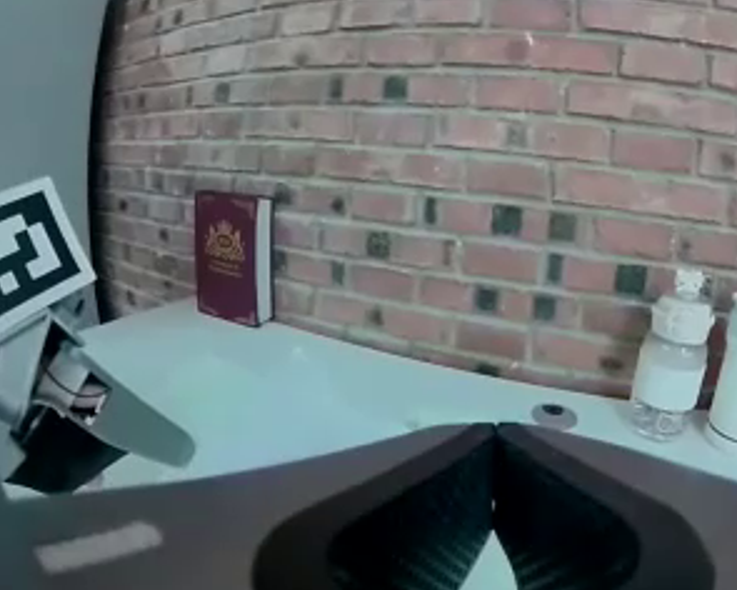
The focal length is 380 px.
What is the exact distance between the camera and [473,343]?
21.33 inches

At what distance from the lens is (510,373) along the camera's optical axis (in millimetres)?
525

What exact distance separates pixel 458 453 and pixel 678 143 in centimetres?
47.6

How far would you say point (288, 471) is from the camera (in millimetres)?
86

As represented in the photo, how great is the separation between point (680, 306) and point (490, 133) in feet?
1.051

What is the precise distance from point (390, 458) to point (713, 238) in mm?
496

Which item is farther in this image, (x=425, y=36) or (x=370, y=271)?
(x=370, y=271)

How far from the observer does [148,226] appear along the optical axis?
2.835ft

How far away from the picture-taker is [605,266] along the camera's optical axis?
41.9 centimetres

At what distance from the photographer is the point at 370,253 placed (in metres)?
0.586

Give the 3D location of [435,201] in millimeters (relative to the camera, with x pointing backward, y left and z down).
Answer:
(-513, -90, -130)

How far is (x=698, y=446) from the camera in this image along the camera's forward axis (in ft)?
1.036

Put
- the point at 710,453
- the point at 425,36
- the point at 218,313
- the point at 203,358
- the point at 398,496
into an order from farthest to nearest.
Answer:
the point at 218,313 → the point at 203,358 → the point at 425,36 → the point at 710,453 → the point at 398,496

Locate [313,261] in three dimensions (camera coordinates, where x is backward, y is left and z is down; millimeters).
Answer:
(-645, 91, -54)

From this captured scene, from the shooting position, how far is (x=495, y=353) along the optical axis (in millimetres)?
529

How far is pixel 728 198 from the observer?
0.314m

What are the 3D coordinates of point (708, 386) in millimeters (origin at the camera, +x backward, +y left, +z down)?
(-374, -443, 145)

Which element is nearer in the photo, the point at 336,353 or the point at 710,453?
the point at 710,453

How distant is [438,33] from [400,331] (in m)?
0.444

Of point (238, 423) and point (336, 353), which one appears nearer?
point (238, 423)

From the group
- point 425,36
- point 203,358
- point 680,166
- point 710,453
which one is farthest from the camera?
point 203,358

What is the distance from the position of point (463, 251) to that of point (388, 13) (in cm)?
37.0
